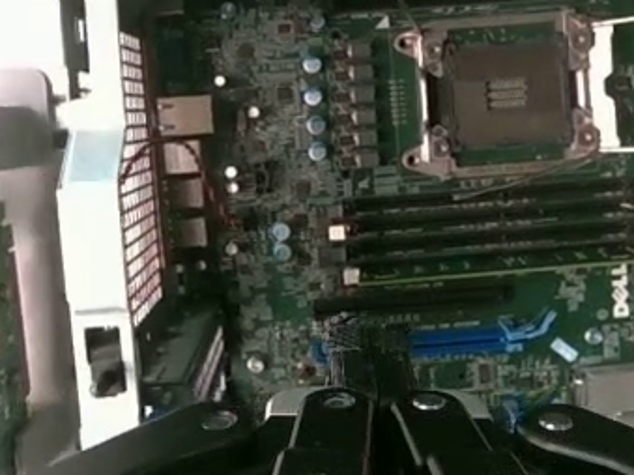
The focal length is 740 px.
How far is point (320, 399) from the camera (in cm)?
11.1
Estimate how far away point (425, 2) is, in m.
0.353
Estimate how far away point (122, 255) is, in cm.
20.5
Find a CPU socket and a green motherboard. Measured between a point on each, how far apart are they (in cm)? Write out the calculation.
CPU socket: pixel (502, 83), depth ≈ 35.3 cm
Green motherboard: pixel (498, 129), depth ≈ 35.4 cm
Difference across the image ≈ 2.3 cm
Depth difference = 35.4 - 35.3 = 0.1 cm
Total distance = √(difference across the image² + depth difference²) = √(2.3² + 0.1²) = 2.3 cm
